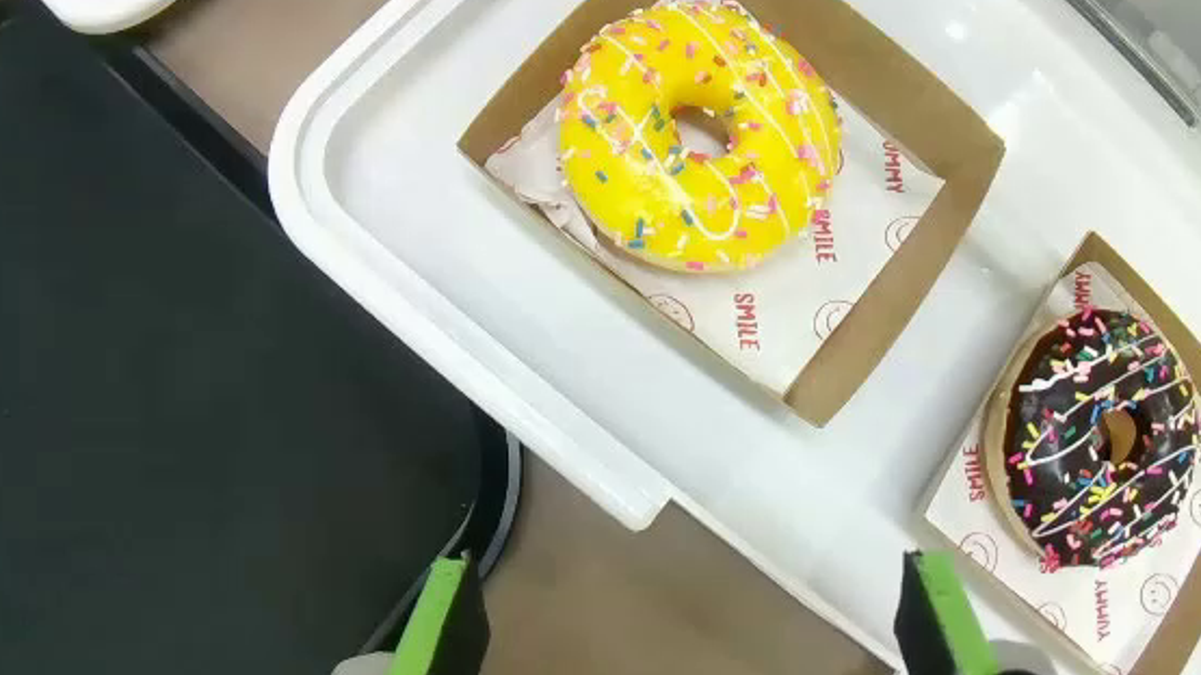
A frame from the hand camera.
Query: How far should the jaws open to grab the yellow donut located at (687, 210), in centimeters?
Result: 8.9 cm
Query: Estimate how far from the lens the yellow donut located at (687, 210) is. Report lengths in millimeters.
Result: Around 231 mm.
